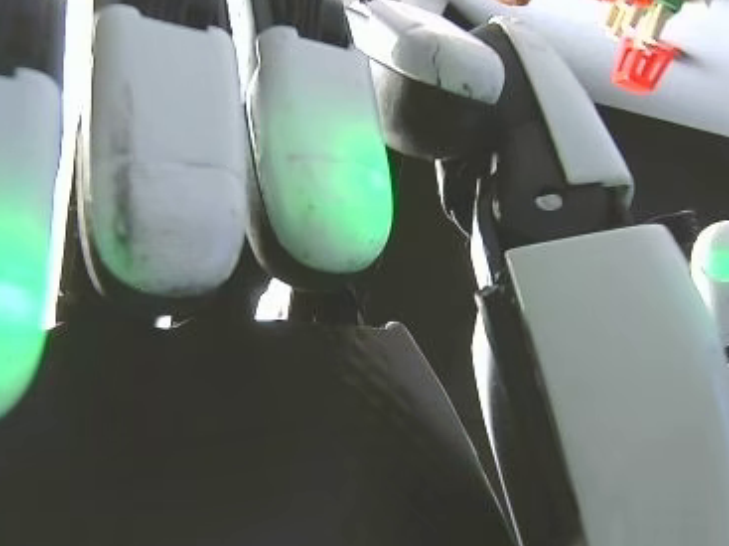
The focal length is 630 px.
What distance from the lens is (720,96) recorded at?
2.018 ft

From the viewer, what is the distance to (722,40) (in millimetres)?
492

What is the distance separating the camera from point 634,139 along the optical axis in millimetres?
811

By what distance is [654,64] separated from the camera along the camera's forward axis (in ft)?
1.805

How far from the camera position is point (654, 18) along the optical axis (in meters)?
0.402
